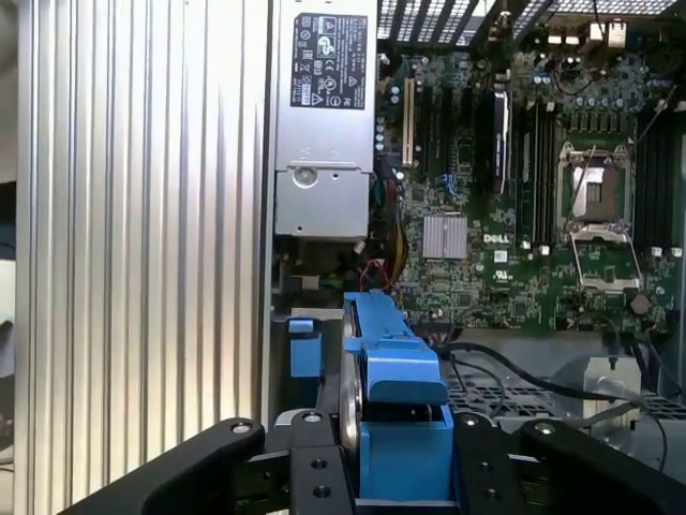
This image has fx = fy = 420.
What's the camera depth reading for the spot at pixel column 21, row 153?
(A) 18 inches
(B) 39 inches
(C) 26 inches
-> (A)
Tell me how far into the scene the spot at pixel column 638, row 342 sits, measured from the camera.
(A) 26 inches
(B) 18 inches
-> (B)
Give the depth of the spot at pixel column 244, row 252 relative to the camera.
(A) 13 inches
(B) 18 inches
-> (B)
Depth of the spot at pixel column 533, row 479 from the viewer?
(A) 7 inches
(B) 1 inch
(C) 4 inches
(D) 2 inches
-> (C)
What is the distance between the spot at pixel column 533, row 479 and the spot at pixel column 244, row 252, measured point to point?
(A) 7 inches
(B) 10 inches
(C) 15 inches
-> (C)
